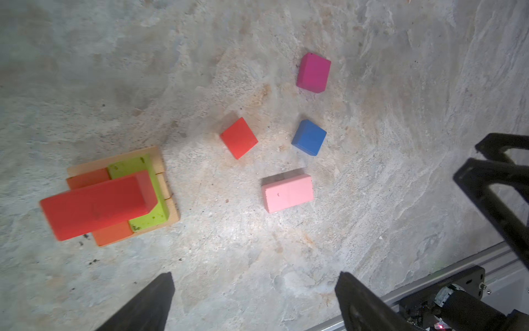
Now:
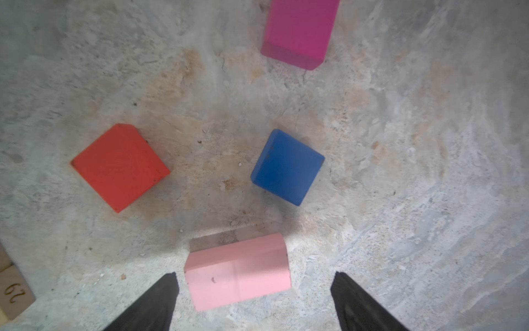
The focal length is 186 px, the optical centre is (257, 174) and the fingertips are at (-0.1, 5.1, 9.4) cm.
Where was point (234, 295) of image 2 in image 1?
[287, 203]
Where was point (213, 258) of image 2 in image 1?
[277, 183]
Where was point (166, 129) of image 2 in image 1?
[254, 120]
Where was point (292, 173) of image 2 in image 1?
[313, 139]
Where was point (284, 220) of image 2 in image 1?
[306, 167]
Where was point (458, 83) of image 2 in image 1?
[379, 99]
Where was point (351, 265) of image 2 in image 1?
[339, 192]
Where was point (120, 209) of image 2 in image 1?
[240, 157]
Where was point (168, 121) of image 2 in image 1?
[255, 116]
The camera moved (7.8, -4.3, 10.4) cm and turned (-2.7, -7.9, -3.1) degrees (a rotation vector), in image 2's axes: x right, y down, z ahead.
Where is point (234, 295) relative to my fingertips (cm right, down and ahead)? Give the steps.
In image 1: (287, 203)
Lens distortion: small
Without the rotation = (287, 203) rotated by (2.7, 7.9, 3.1) degrees = (312, 197)
Parallax in y = 197 - 295 = -98 px
Pixels from centre = 197 - 174 = 23 px
Depth = (focal length × move down - pixels from centre × move ahead) / parallax = (186 × (-4.3) - 23 × 10.4) / (-98) = (-799.8 - 239.2) / (-98) = -1039 / (-98) = 10.6 cm
Right of the camera ≈ -1.3 cm
Down from the camera ≈ 6.4 cm
Offset = (right, down, depth) - fingertips = (-1.3, 6.4, 10.6) - (-0.1, 5.1, 9.4) = (-1.2, 1.3, 1.2) cm
If I closed now, would that point be between the fingertips? maybe
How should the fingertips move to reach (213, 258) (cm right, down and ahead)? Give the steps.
In image 1: (277, 183)
Lens distortion: small
Without the rotation = (277, 183) rotated by (2.7, 7.9, 3.1) degrees = (303, 176)
Parallax in x = 303 - 213 = 90 px
Pixels from centre = 303 - 257 = 46 px
Depth = (focal length × move right - pixels from centre × move ahead) / parallax = (186 × 7.8 - 46 × 10.4) / 90 = (1450.8 - 478.4) / 90 = 972.4 / 90 = 10.8 cm
Right of the camera ≈ -2.5 cm
Down from the camera ≈ 4.5 cm
Offset = (right, down, depth) - fingertips = (-2.5, 4.5, 10.8) - (-0.1, 5.1, 9.4) = (-2.4, -0.6, 1.4) cm
If I closed now, would that point be between the fingertips? no
